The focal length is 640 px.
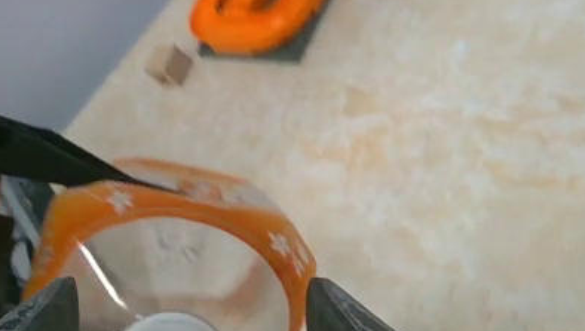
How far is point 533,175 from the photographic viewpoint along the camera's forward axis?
40.6cm

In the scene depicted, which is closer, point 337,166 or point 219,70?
point 337,166

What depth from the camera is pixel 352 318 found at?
0.372 feet

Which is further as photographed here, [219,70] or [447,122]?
[219,70]

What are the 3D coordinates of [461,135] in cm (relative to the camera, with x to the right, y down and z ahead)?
(11.0, -1.9, 44.6)

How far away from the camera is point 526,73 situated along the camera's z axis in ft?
1.46

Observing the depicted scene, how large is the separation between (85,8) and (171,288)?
0.63 meters

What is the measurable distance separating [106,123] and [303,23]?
0.814 ft

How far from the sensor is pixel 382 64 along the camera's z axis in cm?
51.6

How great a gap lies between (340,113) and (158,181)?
0.958 ft

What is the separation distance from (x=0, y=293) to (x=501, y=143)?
0.32 metres

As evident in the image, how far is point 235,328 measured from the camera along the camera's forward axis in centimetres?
19.2

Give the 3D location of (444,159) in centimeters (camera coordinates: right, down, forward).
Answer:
(9.9, -0.3, 44.3)

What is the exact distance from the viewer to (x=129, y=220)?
0.20 metres

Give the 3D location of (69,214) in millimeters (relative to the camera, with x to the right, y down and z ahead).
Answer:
(-73, 16, 202)

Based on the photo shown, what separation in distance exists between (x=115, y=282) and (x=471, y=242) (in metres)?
0.27

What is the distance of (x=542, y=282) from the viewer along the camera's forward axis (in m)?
0.37

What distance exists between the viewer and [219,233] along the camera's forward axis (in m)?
0.20

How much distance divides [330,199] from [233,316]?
0.943 ft

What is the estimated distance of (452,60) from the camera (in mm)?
483
